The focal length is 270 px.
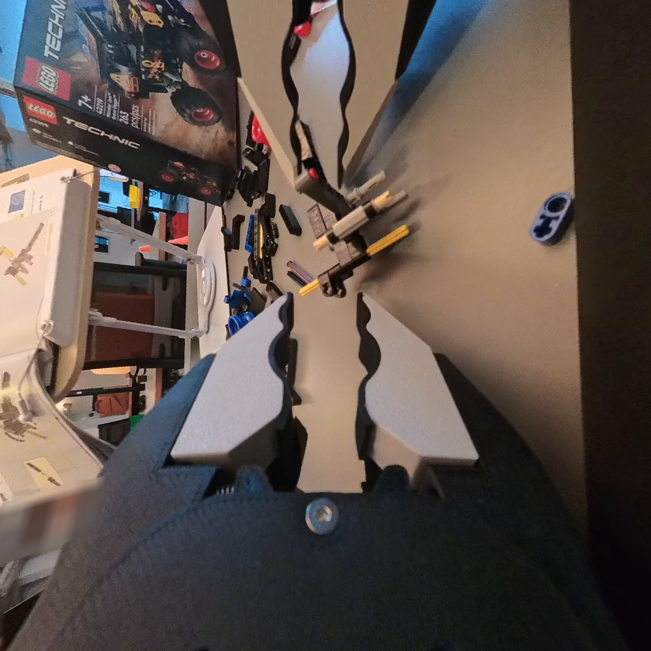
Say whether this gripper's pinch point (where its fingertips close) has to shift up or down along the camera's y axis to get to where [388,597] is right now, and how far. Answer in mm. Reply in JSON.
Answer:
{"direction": "down", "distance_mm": 56}

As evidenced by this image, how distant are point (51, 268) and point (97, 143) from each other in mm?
140

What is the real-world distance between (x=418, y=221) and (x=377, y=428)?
0.108 m

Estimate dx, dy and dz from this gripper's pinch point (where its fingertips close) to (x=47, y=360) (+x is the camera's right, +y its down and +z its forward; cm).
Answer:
(-28.3, 5.1, 12.7)

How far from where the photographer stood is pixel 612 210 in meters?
0.072

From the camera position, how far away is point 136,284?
125.4cm

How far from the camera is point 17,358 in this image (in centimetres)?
26.9

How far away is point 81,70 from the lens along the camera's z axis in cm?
26.1

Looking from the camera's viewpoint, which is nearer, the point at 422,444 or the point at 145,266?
the point at 422,444

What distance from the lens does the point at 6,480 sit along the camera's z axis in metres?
0.304

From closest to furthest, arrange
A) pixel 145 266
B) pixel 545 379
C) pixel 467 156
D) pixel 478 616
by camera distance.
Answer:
pixel 478 616 → pixel 545 379 → pixel 467 156 → pixel 145 266

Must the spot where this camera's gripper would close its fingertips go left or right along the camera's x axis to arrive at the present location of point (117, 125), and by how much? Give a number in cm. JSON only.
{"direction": "left", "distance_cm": 20.6}

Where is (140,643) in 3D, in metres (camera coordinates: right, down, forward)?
(-0.025, 0.043, 0.037)

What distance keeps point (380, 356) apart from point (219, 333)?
0.349 meters

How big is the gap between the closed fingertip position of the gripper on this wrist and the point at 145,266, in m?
1.417

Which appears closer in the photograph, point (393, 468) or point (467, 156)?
point (393, 468)

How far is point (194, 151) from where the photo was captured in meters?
0.311

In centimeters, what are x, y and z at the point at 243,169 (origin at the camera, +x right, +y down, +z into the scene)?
(-10.3, -19.5, 34.1)

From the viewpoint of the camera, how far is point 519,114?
102 mm

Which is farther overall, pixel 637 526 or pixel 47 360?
pixel 47 360

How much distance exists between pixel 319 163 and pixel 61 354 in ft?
1.065

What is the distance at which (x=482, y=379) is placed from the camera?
0.110 metres

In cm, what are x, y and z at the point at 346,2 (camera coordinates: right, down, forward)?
(0.8, -12.0, 10.2)

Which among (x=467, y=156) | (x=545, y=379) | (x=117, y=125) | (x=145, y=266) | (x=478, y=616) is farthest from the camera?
(x=145, y=266)

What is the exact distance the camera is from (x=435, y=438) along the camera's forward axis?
0.066m

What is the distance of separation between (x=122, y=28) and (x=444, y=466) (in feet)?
1.582

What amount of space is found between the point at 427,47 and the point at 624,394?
169 mm
